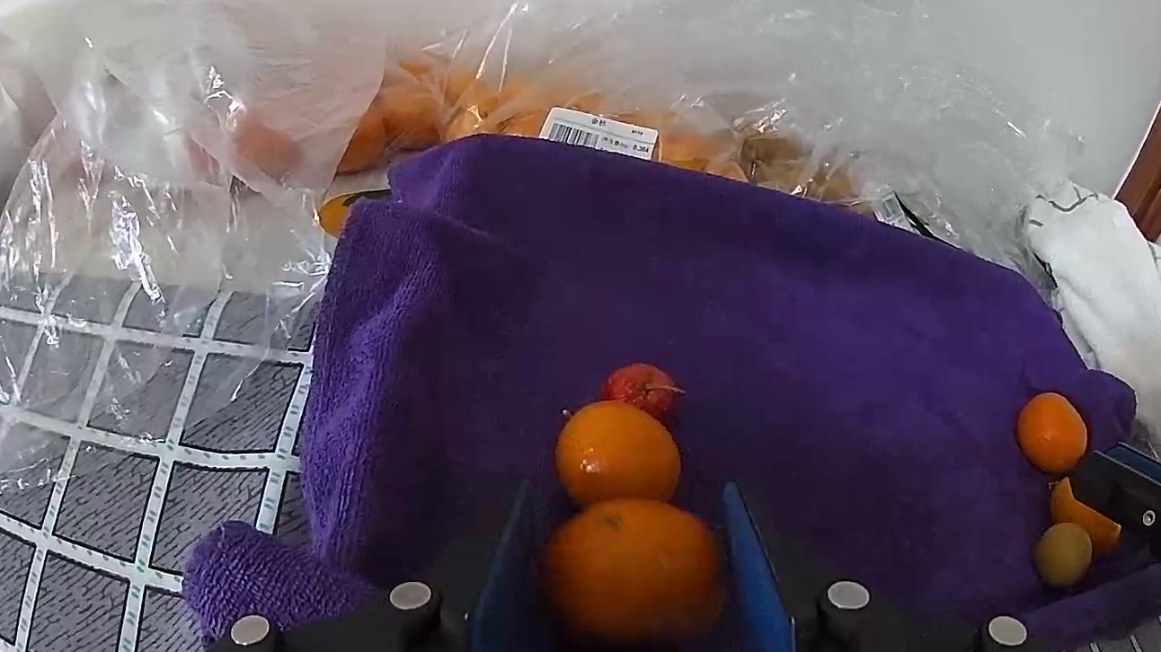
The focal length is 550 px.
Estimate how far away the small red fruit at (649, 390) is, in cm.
16.0
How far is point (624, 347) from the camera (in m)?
0.194
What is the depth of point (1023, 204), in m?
0.352
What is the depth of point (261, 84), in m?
0.172
